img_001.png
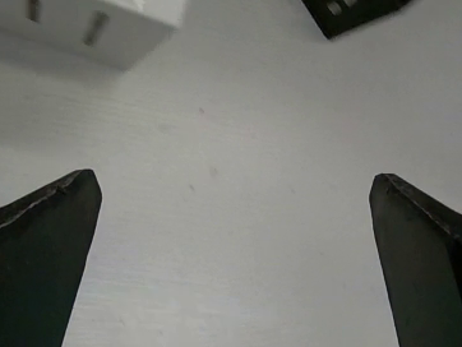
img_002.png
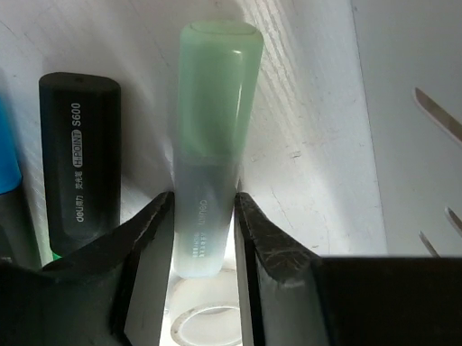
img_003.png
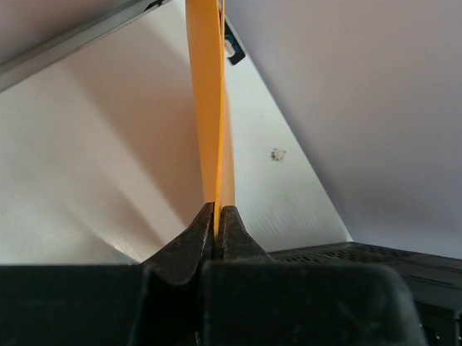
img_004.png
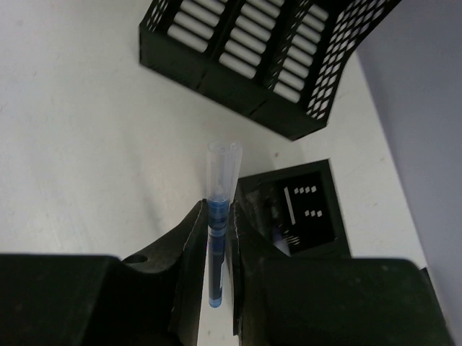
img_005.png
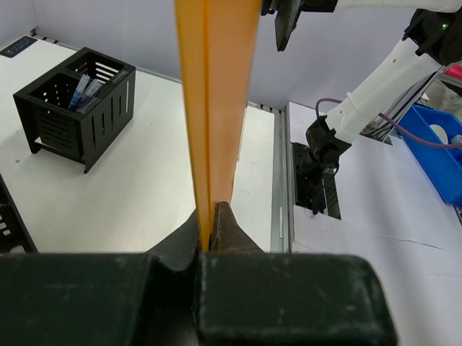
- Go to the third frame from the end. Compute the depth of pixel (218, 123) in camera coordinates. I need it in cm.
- 13.6 cm
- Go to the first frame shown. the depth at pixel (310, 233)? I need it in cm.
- 39.7 cm
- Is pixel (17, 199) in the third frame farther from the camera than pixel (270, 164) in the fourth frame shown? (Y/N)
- N
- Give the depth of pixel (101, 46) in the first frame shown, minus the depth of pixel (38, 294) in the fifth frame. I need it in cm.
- 26.0 cm
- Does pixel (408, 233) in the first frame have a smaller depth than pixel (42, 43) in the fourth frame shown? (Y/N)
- Y
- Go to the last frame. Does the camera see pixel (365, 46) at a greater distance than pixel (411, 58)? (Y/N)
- Y
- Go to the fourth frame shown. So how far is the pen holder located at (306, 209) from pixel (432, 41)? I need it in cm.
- 31.8 cm
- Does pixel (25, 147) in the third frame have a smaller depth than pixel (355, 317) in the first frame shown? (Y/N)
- Y
